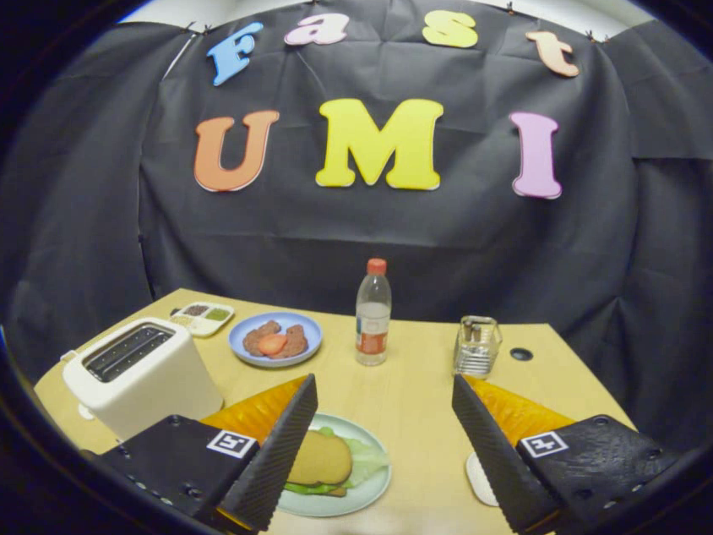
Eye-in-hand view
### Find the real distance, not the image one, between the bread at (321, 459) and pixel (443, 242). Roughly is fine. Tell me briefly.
Roughly 683 millimetres.

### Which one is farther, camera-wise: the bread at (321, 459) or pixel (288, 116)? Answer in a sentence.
The farther one is pixel (288, 116).

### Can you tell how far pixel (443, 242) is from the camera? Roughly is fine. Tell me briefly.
Maybe 752 millimetres.

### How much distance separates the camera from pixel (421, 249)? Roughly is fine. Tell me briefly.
Roughly 768 millimetres.

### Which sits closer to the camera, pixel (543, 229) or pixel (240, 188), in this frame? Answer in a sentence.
It looks like pixel (543, 229) is nearer.

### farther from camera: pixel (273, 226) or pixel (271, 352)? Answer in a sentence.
Pixel (273, 226) is farther.

